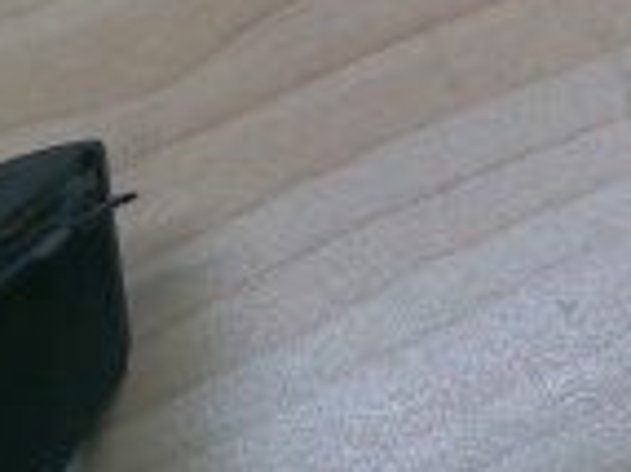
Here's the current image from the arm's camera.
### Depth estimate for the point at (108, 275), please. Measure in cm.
approximately 9 cm

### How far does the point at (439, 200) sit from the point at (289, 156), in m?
approximately 0.02 m

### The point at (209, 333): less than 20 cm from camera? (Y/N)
Y

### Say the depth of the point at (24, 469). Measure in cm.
approximately 8 cm

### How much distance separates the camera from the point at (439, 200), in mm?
approximately 108 mm

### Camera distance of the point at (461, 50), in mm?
approximately 113 mm

